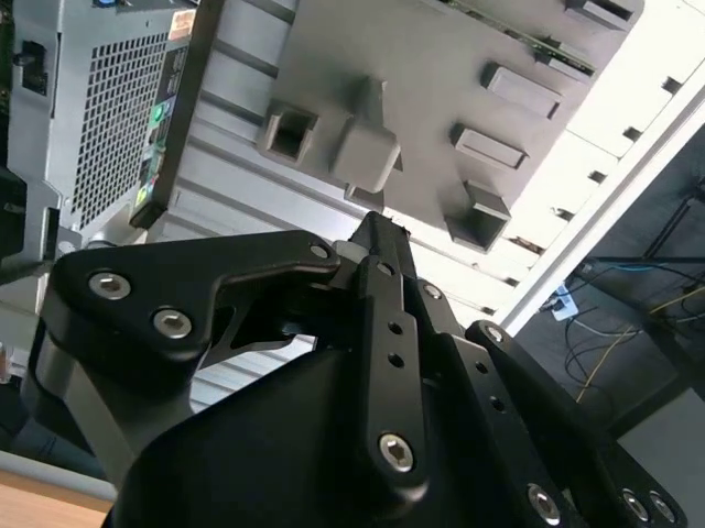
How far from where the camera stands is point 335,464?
6.7 cm

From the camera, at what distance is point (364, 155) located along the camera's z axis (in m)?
0.210

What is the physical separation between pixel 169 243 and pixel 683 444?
193.0cm

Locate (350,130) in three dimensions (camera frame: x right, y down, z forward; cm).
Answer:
(0.0, -6.1, 20.5)

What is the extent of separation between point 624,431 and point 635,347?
0.406 metres

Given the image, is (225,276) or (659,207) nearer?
(225,276)

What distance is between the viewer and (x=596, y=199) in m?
0.371

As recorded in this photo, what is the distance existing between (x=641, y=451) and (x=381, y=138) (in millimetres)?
1918

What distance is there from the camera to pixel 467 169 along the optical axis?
1.161 feet

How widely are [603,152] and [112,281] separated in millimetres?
379

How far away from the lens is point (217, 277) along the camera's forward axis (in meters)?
0.089

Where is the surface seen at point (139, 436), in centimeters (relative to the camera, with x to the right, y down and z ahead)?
(-3.3, 2.7, 6.7)

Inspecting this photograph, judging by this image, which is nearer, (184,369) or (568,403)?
(184,369)

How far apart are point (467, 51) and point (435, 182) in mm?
100

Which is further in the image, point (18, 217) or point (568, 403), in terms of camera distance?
point (18, 217)

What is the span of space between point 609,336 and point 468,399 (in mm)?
1662

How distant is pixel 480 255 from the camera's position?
1.339 feet

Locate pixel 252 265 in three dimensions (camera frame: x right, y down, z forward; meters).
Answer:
(-0.022, 0.001, 0.098)

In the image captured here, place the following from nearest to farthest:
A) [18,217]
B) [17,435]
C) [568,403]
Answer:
[568,403] < [18,217] < [17,435]

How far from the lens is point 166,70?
0.283m

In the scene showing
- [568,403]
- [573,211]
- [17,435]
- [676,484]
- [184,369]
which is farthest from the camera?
[17,435]

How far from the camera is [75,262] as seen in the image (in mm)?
76

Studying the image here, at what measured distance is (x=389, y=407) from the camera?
2.90 inches
